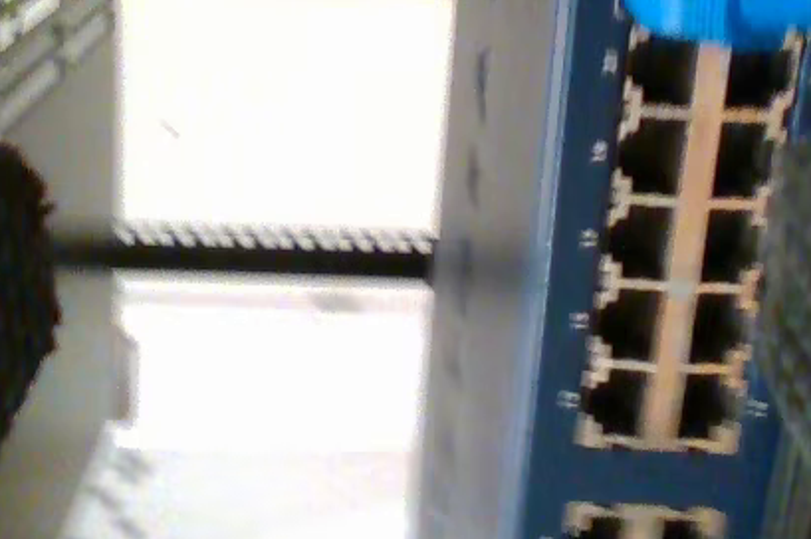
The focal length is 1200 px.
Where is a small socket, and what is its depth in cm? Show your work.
Position in the image: (653, 151)
Edge pixels: (648, 194), (653, 118)
Size in the image = √((653 - 648)² + (194 - 118)²) = 76 px
Real size ≈ 1.2 cm
Depth = focal length · real size / size in the image = 1200 · 1.2 / 76 = 18.9 cm
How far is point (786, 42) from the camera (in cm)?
17.4
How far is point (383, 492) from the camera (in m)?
3.02
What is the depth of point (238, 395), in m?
3.10
